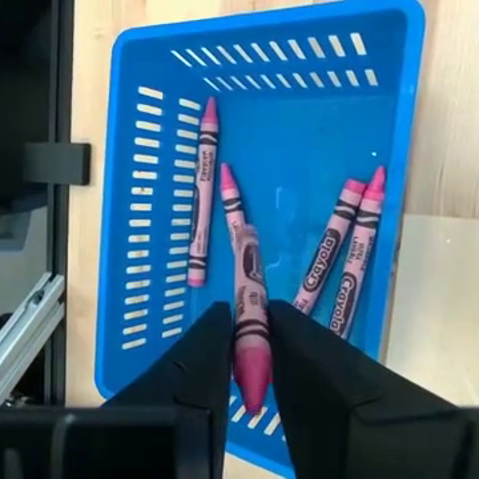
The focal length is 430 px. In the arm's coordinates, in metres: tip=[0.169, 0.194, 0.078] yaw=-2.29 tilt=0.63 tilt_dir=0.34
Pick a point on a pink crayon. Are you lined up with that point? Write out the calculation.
Pink crayon: pixel (252, 313)
Spot straight below the gripper: (344, 276)
Offset right in the picture ~ 0.004 m
Offset up in the picture ~ 0.003 m
Picture right, in the arm's axes = (cos(yaw), sin(yaw)) = (cos(-2.29), sin(-2.29)) = (-0.659, -0.752)
Picture up, in the arm's axes = (-sin(yaw), cos(yaw)) = (0.752, -0.659)
Move = offset right * picture right + offset up * picture up = 0.004 * (-0.659, -0.752) + 0.003 * (0.752, -0.659) = (0.000, -0.005) m
New position = tip + move = (0.169, 0.194) + (0.000, -0.005) = (0.169, 0.189) m
Length of the move = sqrt(0.000**2 + (-0.005)**2) = 0.005 m
Lined up (within 0.02 m)? 0.005 < 0.02, so yes
